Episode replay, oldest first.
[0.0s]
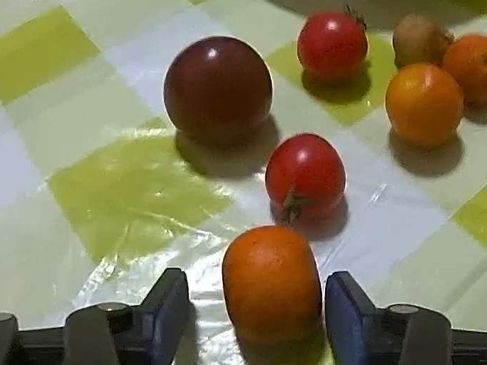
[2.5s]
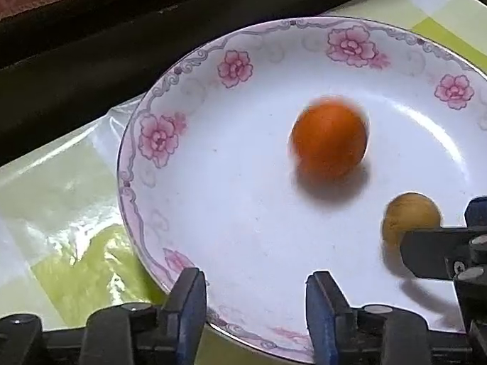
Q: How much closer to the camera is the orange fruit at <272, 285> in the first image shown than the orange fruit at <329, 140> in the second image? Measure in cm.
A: 7.8
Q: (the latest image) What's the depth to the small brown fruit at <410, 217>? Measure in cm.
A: 19.8
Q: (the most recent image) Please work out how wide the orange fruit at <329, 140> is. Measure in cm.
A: 3.4
